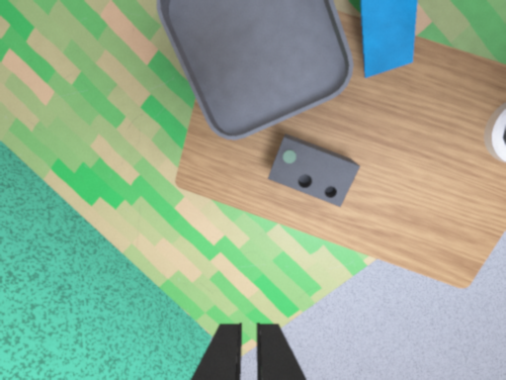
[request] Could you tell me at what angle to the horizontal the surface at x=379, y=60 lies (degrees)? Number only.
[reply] 35
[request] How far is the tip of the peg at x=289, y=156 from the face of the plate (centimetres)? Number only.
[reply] 0.7
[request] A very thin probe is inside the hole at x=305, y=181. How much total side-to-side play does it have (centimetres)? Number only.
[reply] 1.9
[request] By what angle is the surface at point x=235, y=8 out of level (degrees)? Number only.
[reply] 0
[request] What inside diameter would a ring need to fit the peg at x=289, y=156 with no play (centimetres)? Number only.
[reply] 1.7
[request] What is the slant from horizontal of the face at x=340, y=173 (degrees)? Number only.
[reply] 0
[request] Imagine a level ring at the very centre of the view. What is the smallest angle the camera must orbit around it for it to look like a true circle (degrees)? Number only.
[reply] 17
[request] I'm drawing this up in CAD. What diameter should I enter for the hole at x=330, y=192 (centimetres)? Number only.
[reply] 1.6
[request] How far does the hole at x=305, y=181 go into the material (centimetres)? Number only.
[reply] 2.9
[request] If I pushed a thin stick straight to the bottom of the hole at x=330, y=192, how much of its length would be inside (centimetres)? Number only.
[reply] 2.8
